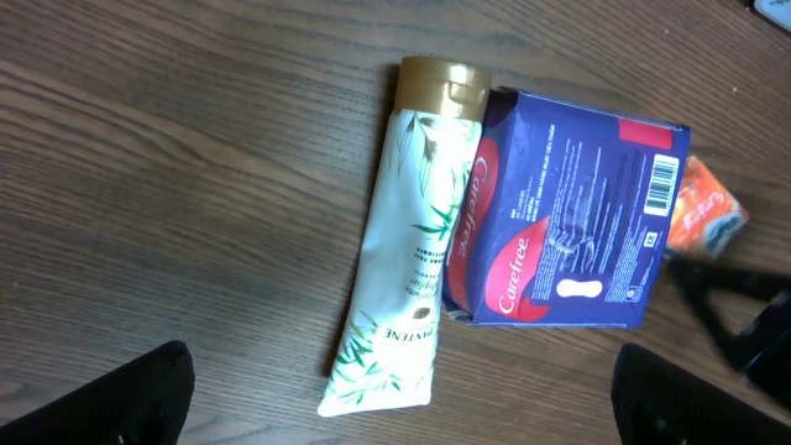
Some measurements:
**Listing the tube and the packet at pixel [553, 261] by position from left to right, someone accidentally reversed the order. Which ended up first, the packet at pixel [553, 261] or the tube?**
The packet

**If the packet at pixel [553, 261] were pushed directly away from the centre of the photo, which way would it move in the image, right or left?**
Right

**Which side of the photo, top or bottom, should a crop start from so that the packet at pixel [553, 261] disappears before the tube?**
Top

